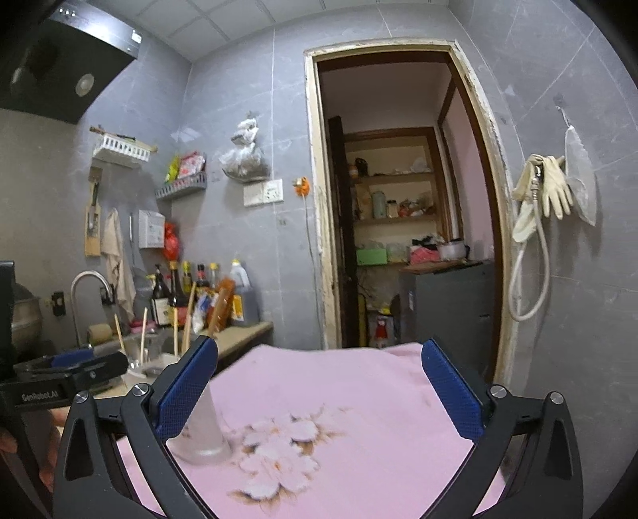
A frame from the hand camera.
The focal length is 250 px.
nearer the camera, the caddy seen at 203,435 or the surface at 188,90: The caddy seen at 203,435
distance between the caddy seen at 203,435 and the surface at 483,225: 1616 mm
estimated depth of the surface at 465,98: 750 mm
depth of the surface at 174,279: 827 mm
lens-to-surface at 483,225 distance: 1242 mm
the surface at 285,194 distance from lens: 896 mm
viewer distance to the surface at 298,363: 516 mm
